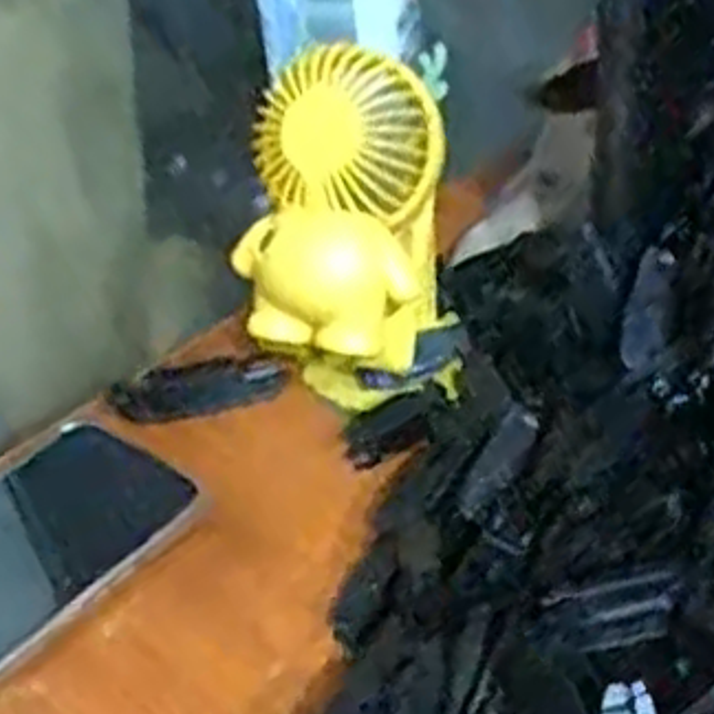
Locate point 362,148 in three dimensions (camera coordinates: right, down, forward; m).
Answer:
(0.002, -0.072, 0.468)

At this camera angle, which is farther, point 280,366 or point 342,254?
point 280,366

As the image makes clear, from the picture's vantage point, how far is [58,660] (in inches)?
17.94

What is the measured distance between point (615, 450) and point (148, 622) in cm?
18.0

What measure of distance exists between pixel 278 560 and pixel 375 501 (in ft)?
0.154

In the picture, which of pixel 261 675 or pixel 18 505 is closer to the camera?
pixel 261 675

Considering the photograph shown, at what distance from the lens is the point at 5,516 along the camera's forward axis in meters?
0.507

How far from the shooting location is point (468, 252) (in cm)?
60.0

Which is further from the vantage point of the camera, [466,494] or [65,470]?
[65,470]

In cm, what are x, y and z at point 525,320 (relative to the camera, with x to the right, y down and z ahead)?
(6.9, -1.5, 53.2)

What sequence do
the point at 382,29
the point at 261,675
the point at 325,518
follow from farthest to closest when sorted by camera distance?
the point at 382,29 → the point at 325,518 → the point at 261,675

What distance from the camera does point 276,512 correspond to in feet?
1.651

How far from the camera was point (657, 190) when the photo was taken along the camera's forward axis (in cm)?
51.1

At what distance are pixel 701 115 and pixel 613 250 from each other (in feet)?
0.205

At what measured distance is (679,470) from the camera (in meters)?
0.403

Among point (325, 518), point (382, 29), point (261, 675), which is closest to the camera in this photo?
point (261, 675)

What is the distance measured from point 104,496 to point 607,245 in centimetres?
22.1

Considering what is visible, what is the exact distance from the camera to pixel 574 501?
423mm

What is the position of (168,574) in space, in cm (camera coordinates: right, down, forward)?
(-7.1, 8.1, 48.1)

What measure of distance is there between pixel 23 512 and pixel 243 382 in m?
0.107

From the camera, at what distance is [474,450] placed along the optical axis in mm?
486

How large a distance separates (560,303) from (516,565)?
14.2cm

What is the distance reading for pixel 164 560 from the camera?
0.485 meters
